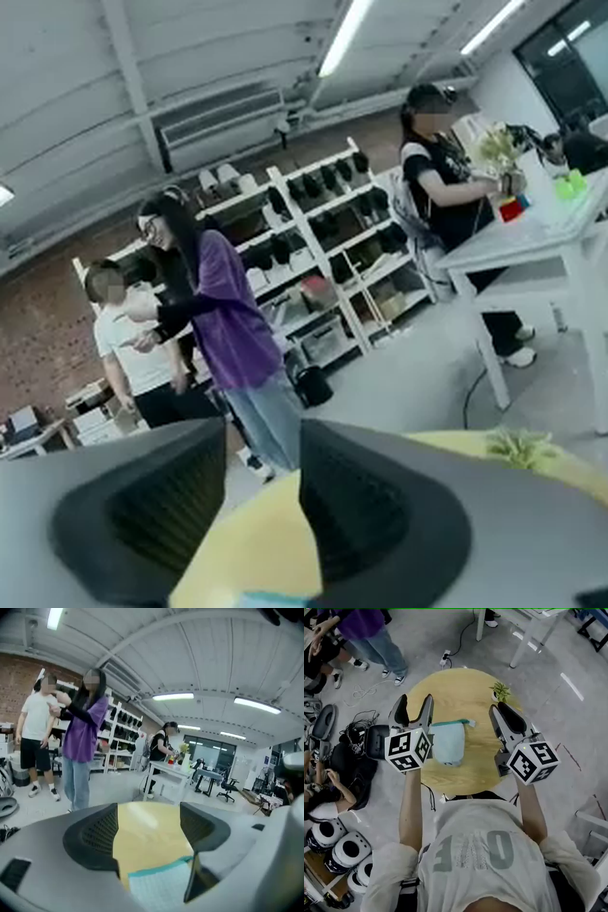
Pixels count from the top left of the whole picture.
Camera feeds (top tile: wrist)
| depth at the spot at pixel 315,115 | 3.06 m |
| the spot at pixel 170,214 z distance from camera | 1.02 m |
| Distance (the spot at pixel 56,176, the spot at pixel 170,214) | 2.21 m |
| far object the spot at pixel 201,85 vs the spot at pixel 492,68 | the spot at pixel 492,68 |
